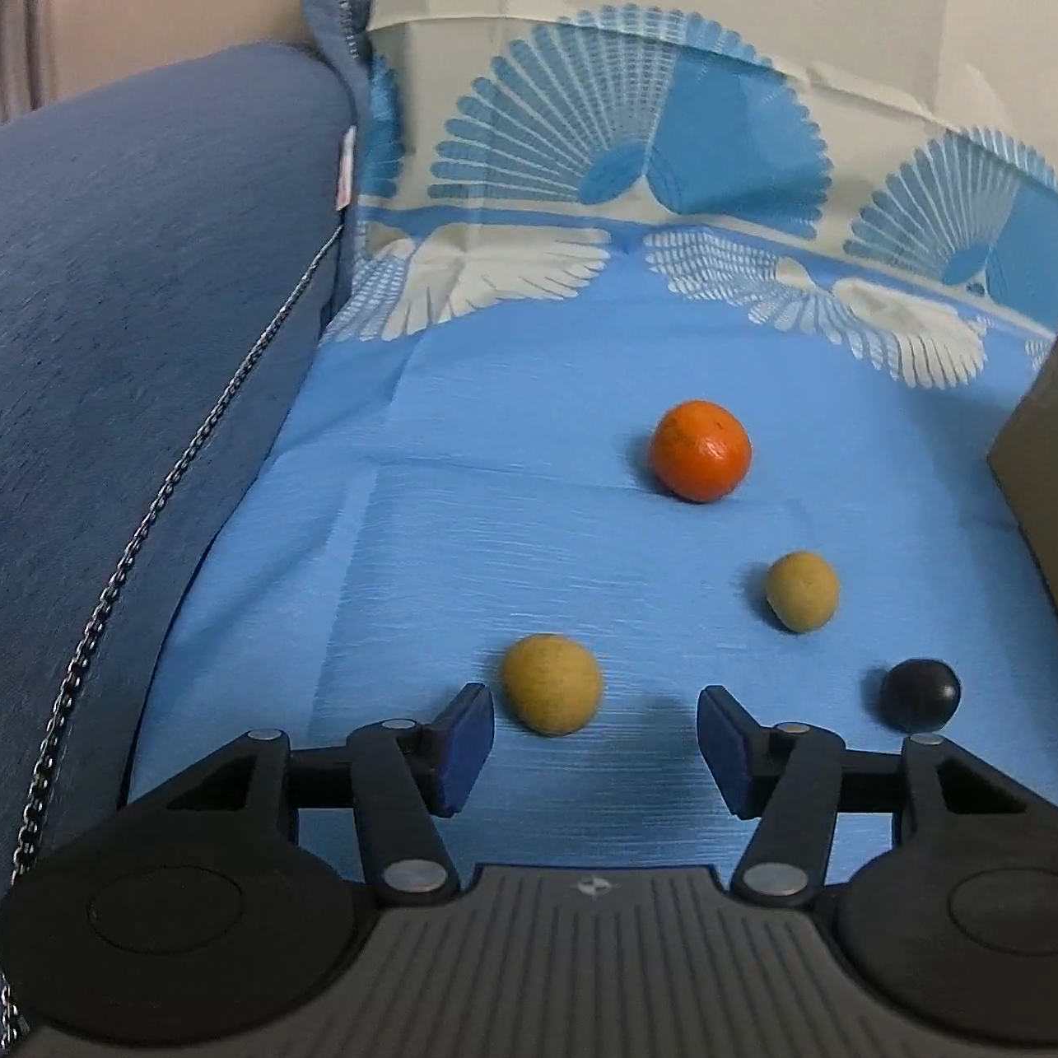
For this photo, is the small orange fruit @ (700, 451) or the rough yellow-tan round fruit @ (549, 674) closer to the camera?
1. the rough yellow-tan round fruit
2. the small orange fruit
1.

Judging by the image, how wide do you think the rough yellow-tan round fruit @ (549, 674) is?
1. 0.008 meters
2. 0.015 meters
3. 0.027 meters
3.

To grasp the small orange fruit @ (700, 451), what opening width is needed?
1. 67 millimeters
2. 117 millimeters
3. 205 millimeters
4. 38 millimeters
4.

